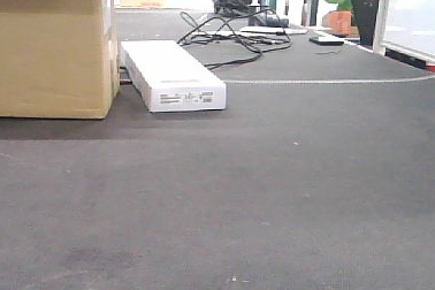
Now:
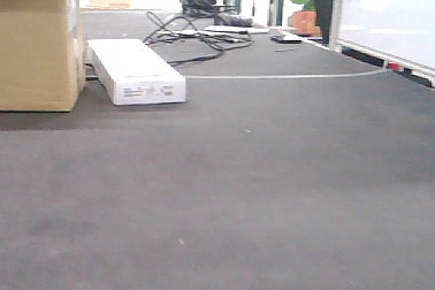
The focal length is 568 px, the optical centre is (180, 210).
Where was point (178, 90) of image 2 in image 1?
[218, 96]
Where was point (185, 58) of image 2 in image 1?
[222, 60]
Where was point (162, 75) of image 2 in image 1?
[201, 80]
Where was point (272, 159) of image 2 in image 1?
[327, 177]
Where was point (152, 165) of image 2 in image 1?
[195, 182]
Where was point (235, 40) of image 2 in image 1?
[272, 42]
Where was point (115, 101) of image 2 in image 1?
[151, 108]
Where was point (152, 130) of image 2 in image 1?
[192, 141]
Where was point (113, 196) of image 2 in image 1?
[154, 219]
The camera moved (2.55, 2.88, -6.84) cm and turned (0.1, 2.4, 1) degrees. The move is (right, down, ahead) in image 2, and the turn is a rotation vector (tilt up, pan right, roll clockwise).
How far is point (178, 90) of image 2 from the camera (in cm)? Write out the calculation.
In image 1: (218, 96)
Lens distortion: small
Corrected for the turn = (218, 96) rotated by (-0.1, -2.4, -1) degrees = (192, 97)
Shift in x = 192 − 178 = 14 px
Pixels from centre = 192 − 180 = 12 px
Depth = (focal length × move right − pixels from centre × move ahead) / shift = (568 × 2.55 − 12 × (-6.84)) / 14 = (1448.4 − (-82.08)) / 14 = 1530.48 / 14 = 109.3 cm
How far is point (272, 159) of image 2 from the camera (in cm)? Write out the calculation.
In image 1: (327, 177)
Lens distortion: small
Corrected for the turn = (327, 177) rotated by (-0.1, -2.4, -1) degrees = (301, 176)
Shift in x = 301 − 272 = 29 px
Pixels from centre = 301 − 180 = 121 px
Depth = (focal length × move right − pixels from centre × move ahead) / shift = (568 × 2.55 − 121 × (-6.84)) / 29 = (1448.4 − (-827.64)) / 29 = 2276.04 / 29 = 78.5 cm
